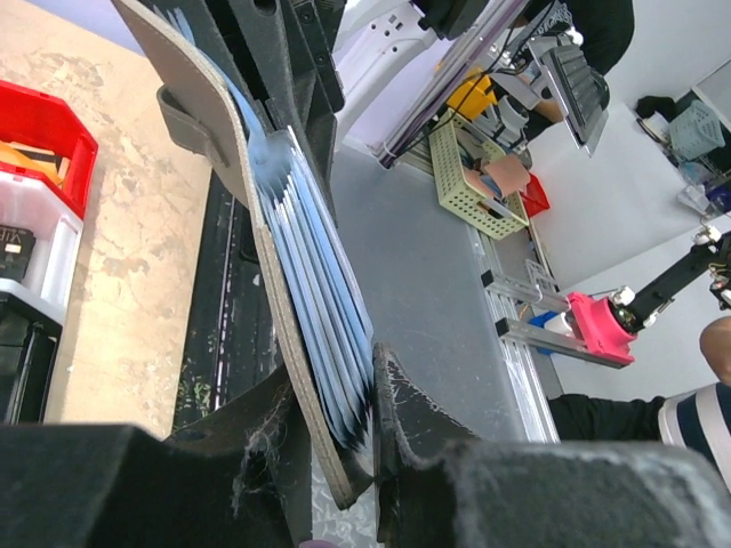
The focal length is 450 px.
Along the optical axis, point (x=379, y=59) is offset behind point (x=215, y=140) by 0.36 m.
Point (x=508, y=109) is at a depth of 1.38 m.
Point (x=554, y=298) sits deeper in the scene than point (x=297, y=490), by 0.94 m.
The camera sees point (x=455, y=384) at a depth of 0.69 m.
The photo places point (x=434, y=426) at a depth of 0.08 m.
